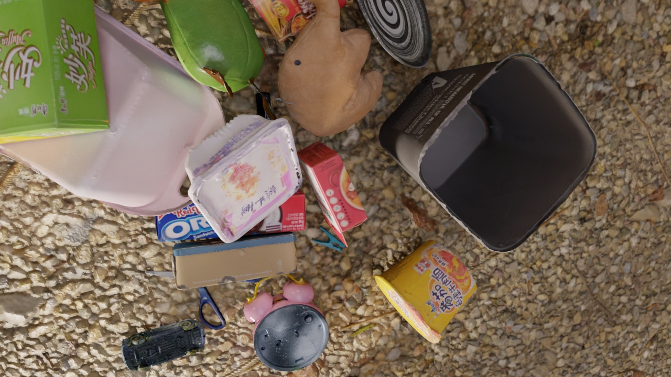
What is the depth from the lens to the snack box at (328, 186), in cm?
68.9
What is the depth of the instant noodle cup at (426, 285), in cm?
76.6
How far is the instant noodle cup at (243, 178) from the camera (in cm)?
59.2
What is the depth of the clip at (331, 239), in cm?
76.2
